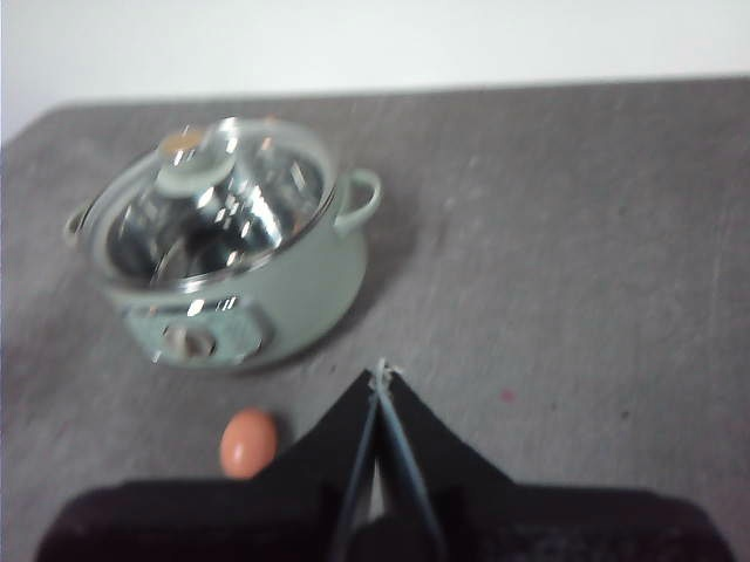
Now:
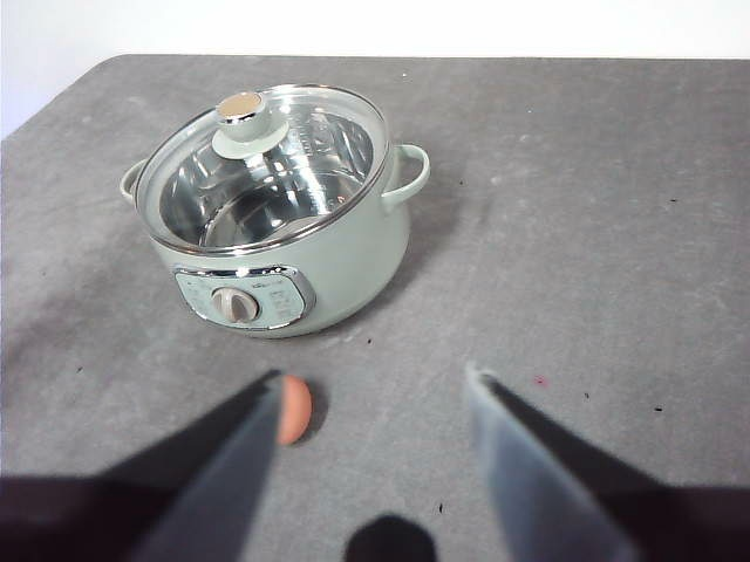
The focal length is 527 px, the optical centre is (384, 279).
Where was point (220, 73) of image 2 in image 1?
[171, 115]
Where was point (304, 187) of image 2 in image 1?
[257, 221]
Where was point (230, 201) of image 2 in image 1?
[181, 239]
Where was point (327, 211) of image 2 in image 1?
[281, 241]
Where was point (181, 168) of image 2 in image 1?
[127, 208]
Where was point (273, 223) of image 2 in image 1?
[227, 257]
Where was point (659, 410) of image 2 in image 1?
[625, 415]
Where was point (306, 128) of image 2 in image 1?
[256, 162]
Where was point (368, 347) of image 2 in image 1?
[332, 374]
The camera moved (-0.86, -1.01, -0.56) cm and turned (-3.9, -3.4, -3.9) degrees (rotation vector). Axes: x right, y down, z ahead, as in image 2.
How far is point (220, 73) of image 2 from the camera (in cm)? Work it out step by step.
In image 1: (171, 115)
Lens distortion: small
Corrected for the turn = (171, 115) rotated by (3.9, 3.4, 3.9) degrees = (215, 66)
Disparity in y = 66 - 73 = -7 px, too small to triangulate
Depth by eye ≈ 90.9 cm
